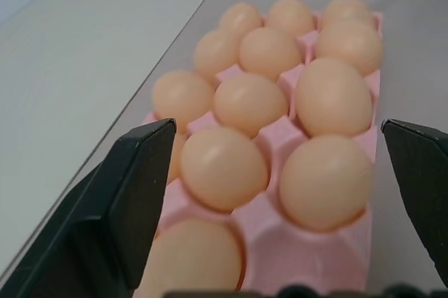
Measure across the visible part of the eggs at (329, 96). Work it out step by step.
Actual size ≈ 3.7 cm
Endpoints: (295, 97), (370, 96)
Size in the image = √((370 − 295)² + (97 − 96)²) = 75 px
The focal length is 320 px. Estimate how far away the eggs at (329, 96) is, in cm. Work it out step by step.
Distance from the camera = focal length × actual size ÷ size in the image = 320 × 3.7 ÷ 75 = 15.8 cm
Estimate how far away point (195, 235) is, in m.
0.124
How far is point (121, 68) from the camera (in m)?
0.316
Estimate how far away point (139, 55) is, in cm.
32.5
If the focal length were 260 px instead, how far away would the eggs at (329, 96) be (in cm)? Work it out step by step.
Distance from the camera = focal length × actual size ÷ size in the image = 260 × 3.7 ÷ 75 = 12.8 cm
